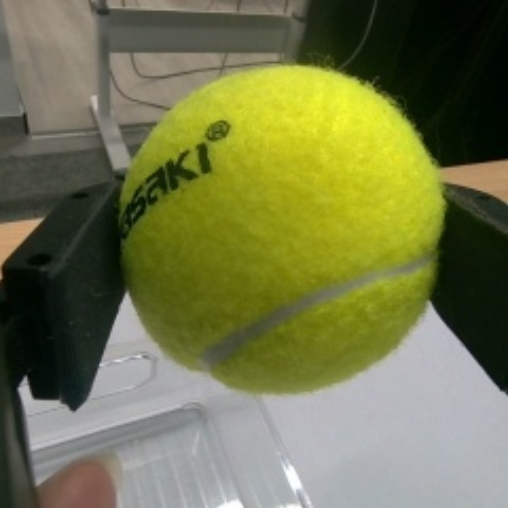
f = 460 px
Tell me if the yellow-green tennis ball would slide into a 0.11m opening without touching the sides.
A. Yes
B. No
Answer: A.
